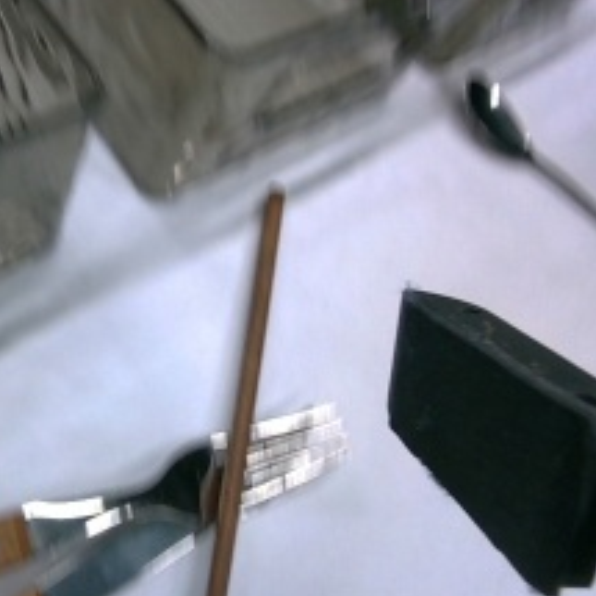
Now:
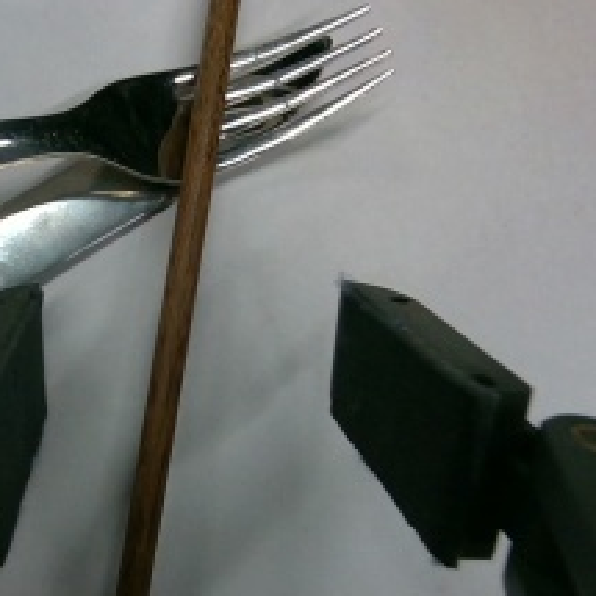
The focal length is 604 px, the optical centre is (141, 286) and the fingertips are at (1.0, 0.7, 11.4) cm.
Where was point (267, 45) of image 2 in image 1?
[272, 420]
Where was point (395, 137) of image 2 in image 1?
[355, 484]
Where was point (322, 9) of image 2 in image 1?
[308, 391]
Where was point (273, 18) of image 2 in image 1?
[275, 399]
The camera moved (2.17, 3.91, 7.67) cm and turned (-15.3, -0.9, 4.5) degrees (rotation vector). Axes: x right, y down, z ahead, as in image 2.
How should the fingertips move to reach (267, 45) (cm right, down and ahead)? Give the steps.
Same point in image 1: (272, 420)
Lens distortion: small
With the camera's turn undone = (272, 420) rotated by (15.3, 0.9, -4.5) degrees = (283, 246)
Shift in y = 246 - 45 = 201 px
Pixels from centre = 246 - 286 = -40 px
Depth = (focal length * move down - pixels from centre * move ahead) / shift = (604 * 3.91 - (-40) * 7.67) / 201 = (2361.64 - (-306.8)) / 201 = 2668.44 / 201 = 13.3 cm
Right of the camera = (x - centre x) * depth / focal length = (267 - 141) * 13.3 / 604 = 2.8 cm
Down from the camera = (y - centre y) * depth / focal length = (45 - 286) * 13.3 / 604 = -5.3 cm
From the fingertips = (right, down, depth) - fingertips = (2.8, -5.3, 13.3) - (1.0, 0.7, 11.4) = (1.8, -6.0, 1.9) cm
Between the fingers? no
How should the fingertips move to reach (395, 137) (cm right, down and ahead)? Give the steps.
Same point in image 1: (355, 484)
Lens distortion: small
With the camera's turn undone = (355, 484) rotated by (15.3, 0.9, -4.5) degrees = (364, 300)
Shift in y = 300 - 137 = 163 px
Pixels from centre = 300 - 286 = 14 px
Depth = (focal length * move down - pixels from centre * move ahead) / shift = (604 * 3.91 - 14 * 7.67) / 163 = (2361.64 - 107.38) / 163 = 2254.26 / 163 = 13.8 cm
Right of the camera = (x - centre x) * depth / focal length = (395 - 141) * 13.8 / 604 = 5.8 cm
Down from the camera = (y - centre y) * depth / focal length = (137 - 286) * 13.8 / 604 = -3.4 cm
From the fingertips = (right, down, depth) - fingertips = (5.8, -3.4, 13.8) - (1.0, 0.7, 11.4) = (4.8, -4.1, 2.4) cm
Between the fingers? no
